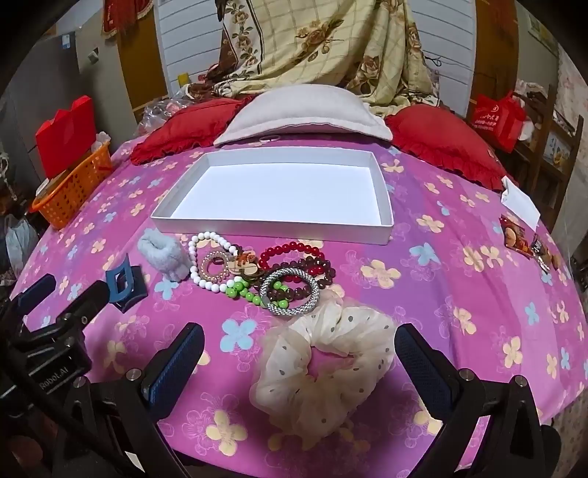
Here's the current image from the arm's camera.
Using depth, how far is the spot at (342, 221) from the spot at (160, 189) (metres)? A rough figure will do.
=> 0.38 metres.
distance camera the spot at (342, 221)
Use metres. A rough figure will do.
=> 0.30 metres.
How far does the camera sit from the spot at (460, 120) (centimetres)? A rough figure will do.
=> 44 centimetres.
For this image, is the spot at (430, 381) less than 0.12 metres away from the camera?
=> Yes.
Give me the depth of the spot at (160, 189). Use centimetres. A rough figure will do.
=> 42 centimetres.
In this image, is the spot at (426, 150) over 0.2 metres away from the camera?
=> Yes.
